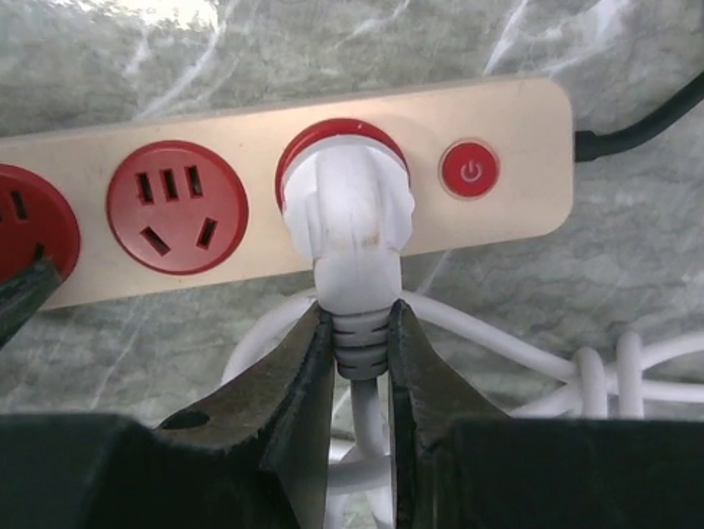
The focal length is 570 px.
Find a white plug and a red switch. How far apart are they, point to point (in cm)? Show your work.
White plug: pixel (345, 210), depth ≈ 12.8 cm
Red switch: pixel (471, 170), depth ≈ 15.8 cm
Difference across the image ≈ 3.5 cm
Depth difference = 15.8 − 12.8 = 3.0 cm
Total distance = √(difference across the image² + depth difference²) = √(3.5² + 3.0²) = 4.6 cm
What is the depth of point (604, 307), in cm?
21.2
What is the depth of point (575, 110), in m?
0.188
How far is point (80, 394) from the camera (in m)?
0.196
